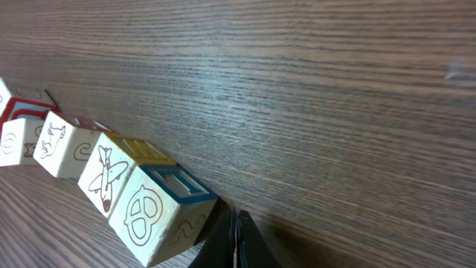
* **the animal-marked cube at <166, 203> position wrt fingertips (m; use signs: + is right and down and forward):** (-0.027, -0.008, +0.002)
